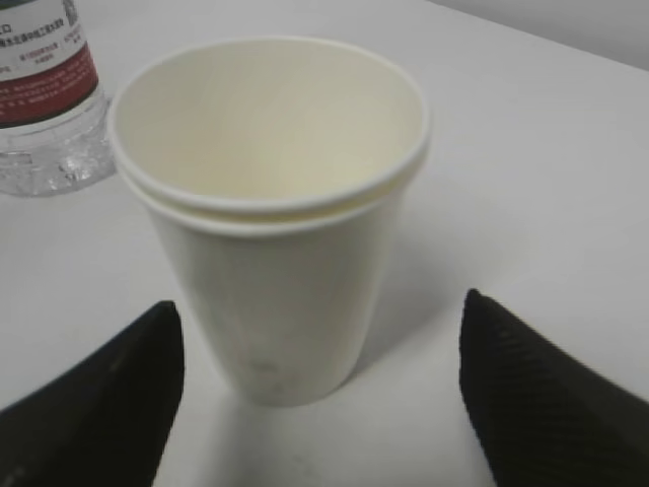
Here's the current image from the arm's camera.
What's the depth of the point at (x=436, y=213) in this frame? Report lengths in meters. Reply in plain English.
Answer: I'd say 0.223 metres.
What's the depth of the point at (x=480, y=124) in this frame? Report lengths in meters. Reply in plain English.
Answer: I'd say 0.278 metres.
What's the depth of the point at (x=183, y=140) in this frame? Report lengths in meters. Reply in plain English.
Answer: I'd say 0.134 metres.
